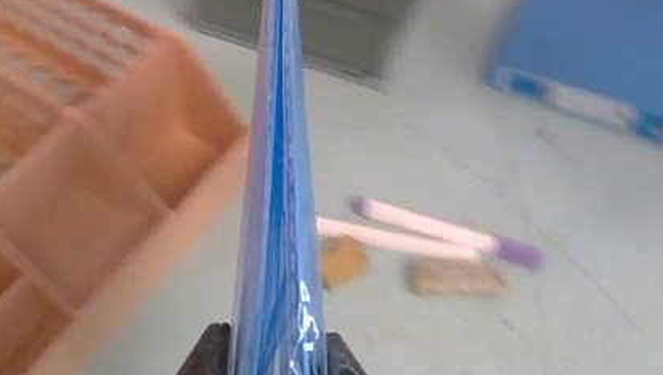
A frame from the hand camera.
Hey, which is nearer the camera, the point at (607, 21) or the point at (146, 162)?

The point at (146, 162).

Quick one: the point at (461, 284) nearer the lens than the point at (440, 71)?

Yes.

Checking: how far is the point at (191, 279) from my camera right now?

42.3 cm.

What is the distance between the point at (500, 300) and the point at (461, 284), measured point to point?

2.8 cm.

